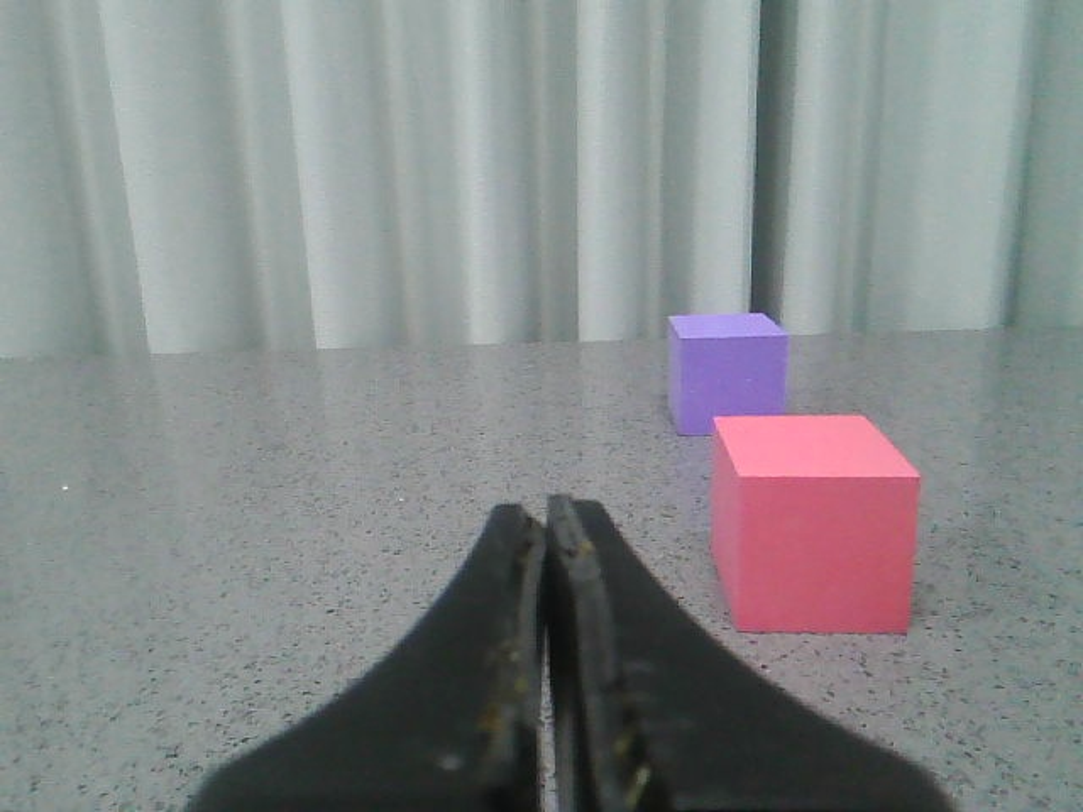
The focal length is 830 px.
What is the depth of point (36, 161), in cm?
69.5
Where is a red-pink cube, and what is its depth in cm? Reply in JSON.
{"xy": [814, 494], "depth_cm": 28.2}
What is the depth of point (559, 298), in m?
0.742
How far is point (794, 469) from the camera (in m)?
0.286
